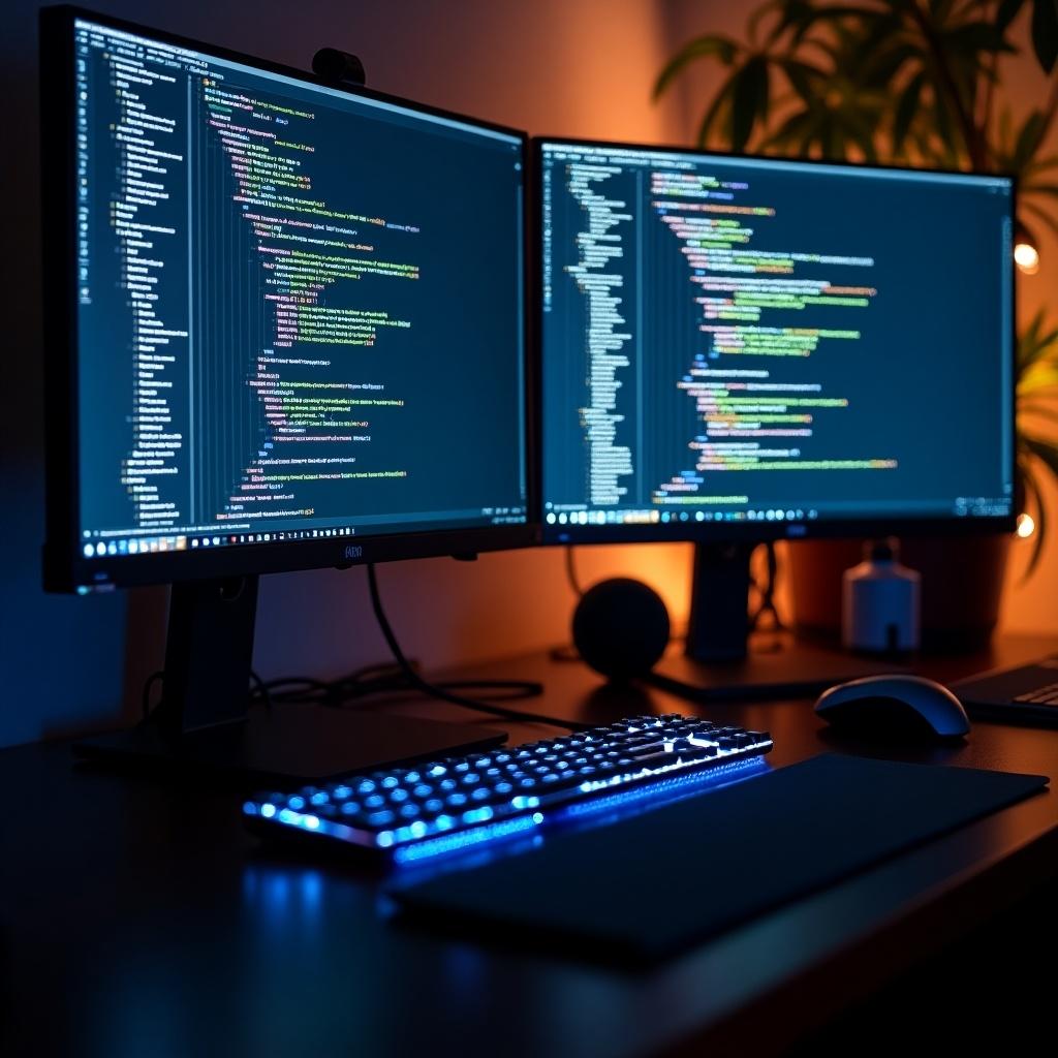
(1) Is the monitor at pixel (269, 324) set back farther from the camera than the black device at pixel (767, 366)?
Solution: no
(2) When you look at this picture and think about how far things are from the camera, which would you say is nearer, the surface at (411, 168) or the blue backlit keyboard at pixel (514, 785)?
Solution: blue backlit keyboard at pixel (514, 785)
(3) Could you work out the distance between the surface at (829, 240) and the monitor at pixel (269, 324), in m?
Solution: 0.62
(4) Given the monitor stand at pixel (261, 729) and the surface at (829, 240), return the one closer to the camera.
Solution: monitor stand at pixel (261, 729)
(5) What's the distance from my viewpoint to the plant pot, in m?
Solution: 2.15
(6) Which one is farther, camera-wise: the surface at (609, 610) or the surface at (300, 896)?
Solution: surface at (609, 610)
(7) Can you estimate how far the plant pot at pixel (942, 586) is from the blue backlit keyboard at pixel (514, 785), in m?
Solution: 0.90
